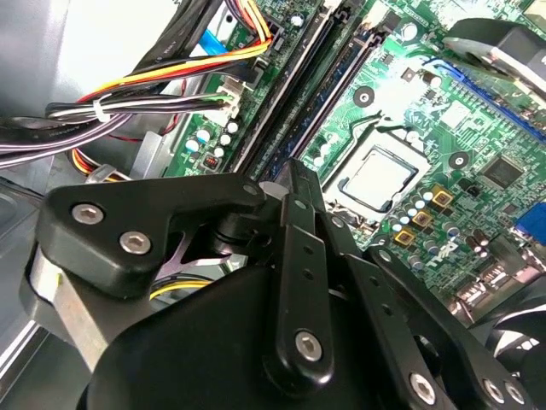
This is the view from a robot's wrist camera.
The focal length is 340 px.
the surface at (469,216) z distance from camera (centimetres) = 23
the surface at (343,340) z distance from camera (centimetres) = 8
the surface at (107,323) z distance from camera (centimetres) = 7
the surface at (517,178) z distance from camera (centimetres) = 22
